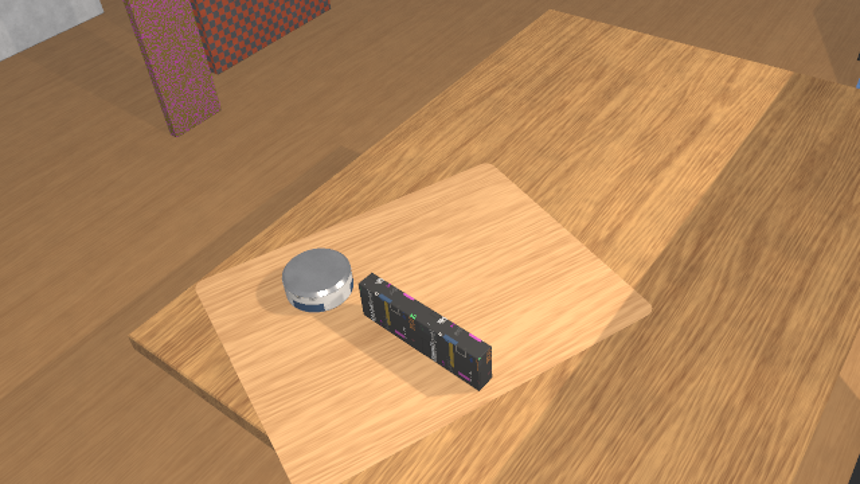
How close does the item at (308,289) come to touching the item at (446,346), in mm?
about 32 mm
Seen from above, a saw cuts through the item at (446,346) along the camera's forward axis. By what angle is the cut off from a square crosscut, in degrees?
about 41°
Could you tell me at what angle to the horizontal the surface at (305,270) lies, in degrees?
about 0°
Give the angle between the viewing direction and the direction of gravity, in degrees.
about 47°
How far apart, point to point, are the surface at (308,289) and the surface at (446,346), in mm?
about 193 mm
